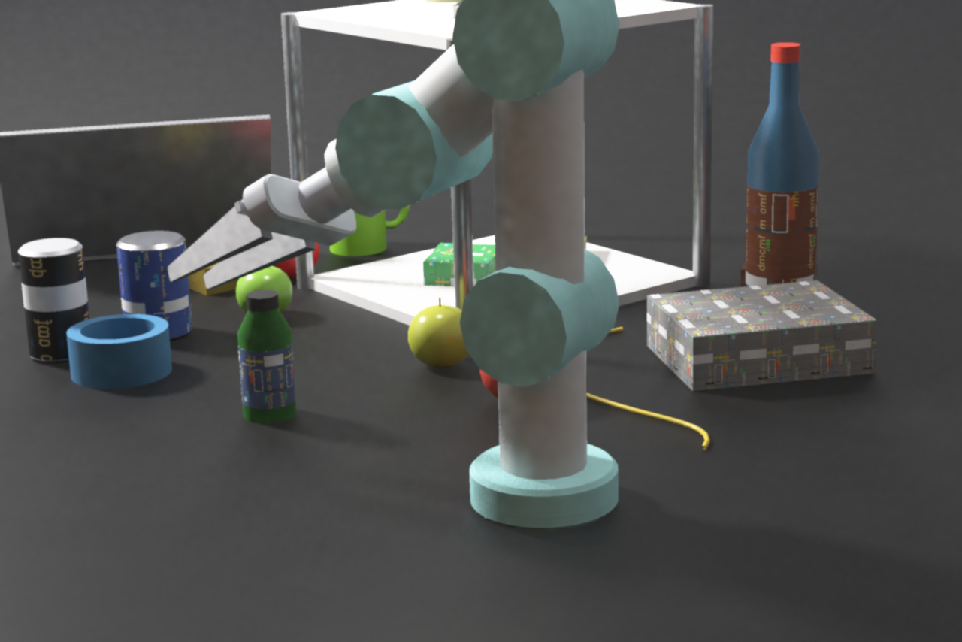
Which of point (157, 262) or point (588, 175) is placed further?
point (588, 175)

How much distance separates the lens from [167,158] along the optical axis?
2.195m

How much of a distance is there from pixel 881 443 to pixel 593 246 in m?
0.709

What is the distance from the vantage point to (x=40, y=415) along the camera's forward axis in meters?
1.721

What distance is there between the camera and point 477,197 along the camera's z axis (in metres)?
2.573

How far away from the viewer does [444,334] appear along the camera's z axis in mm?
1793

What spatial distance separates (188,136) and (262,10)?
271.6cm

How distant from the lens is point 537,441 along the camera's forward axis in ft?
4.673

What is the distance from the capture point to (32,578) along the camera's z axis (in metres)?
1.363

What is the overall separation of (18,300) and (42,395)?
14.52 inches

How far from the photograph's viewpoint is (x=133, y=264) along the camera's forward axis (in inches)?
75.13

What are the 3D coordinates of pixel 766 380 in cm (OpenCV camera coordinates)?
(28.2, 5.8, 174.6)

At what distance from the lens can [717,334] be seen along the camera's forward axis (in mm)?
1722

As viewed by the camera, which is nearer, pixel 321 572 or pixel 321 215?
pixel 321 572

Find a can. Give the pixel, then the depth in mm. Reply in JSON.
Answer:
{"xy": [153, 279], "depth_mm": 1911}

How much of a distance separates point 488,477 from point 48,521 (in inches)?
14.49

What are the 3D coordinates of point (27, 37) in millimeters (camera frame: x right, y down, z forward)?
(-1129, -704, 4412)
